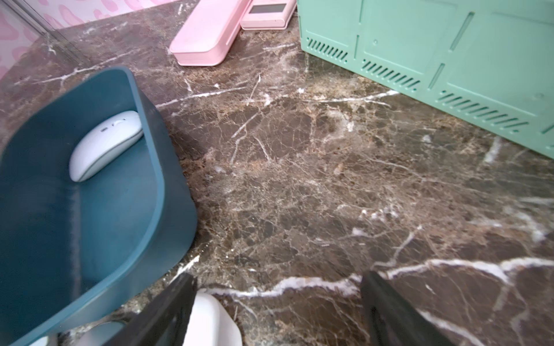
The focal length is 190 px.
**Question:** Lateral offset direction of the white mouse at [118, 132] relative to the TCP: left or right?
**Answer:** left

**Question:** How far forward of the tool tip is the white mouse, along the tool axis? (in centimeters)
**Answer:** around 18.0 centimeters

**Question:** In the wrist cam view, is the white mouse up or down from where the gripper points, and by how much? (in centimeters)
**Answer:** up 2.1 centimeters

